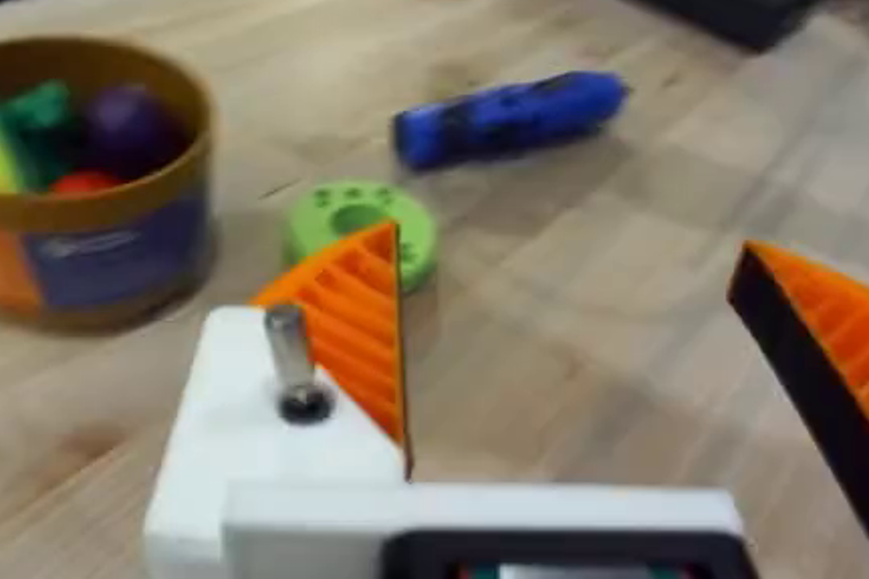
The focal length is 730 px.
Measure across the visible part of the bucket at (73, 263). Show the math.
True size ≈ 15.1 cm
Edge pixels: (51, 39), (51, 325)
Size in the image = 325 − 39 = 286 px
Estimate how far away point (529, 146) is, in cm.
54.7
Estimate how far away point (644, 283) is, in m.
0.458
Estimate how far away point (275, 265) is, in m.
0.421
